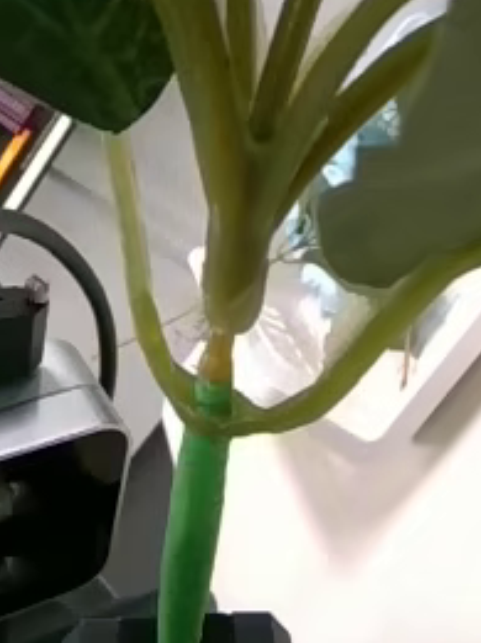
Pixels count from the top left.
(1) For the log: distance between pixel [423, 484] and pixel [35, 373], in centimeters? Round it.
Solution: 55
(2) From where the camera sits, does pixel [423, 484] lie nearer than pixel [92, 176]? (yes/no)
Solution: Yes
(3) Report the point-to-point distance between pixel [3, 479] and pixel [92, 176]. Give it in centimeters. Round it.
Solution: 224
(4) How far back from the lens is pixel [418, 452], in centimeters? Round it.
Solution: 70
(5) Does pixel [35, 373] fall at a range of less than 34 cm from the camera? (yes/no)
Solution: Yes
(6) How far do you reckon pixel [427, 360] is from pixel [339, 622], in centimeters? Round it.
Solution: 18
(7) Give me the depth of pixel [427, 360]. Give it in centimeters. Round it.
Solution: 67
